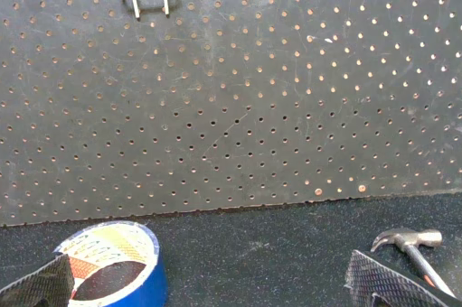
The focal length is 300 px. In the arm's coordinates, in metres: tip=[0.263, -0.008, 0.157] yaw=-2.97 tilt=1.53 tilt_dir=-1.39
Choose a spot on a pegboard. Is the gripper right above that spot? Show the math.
Pegboard: at (239, 118)
Going straight down, the gripper lands: below the image
Error right in the image ≈ 0.022 m
Error up in the image ≈ 0.228 m
Image right, in the arm's axes = (cos(yaw), sin(yaw)) = (cos(-2.97), sin(-2.97)) = (-0.985, -0.171)
Image up, in the arm's axes = (-sin(yaw), cos(yaw)) = (0.171, -0.985)
Move = error right · image right + error up · image up = 0.022 · (-0.985, -0.171) + 0.228 · (0.171, -0.985) = (0.017, -0.228) m
Target = tip + move = (0.263, -0.008) + (0.017, -0.228) = (0.280, -0.236) m
Length of the move = √(0.017² + (-0.228)²) = 0.229 m
Lined up (within 0.02 m)? 0.229 ≥ 0.02, so no
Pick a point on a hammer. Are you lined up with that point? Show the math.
Hammer: at (410, 246)
Going straight down, the gripper lands: below the image
Error right in the image ≈ 0.174 m
Error up in the image ≈ 0.130 m
Image right, in the arm's axes = (cos(yaw), sin(yaw)) = (cos(-2.97), sin(-2.97)) = (-0.985, -0.171)
Image up, in the arm's axes = (-sin(yaw), cos(yaw)) = (0.171, -0.985)
Move = error right · image right + error up · image up = 0.174 · (-0.985, -0.171) + 0.130 · (0.171, -0.985) = (-0.149, -0.158) m
Target = tip + move = (0.263, -0.008) + (-0.149, -0.158) = (0.114, -0.166) m
Length of the move = √((-0.149)² + (-0.158)²) = 0.217 m
Lined up (within 0.02 m)? 0.217 ≥ 0.02, so no
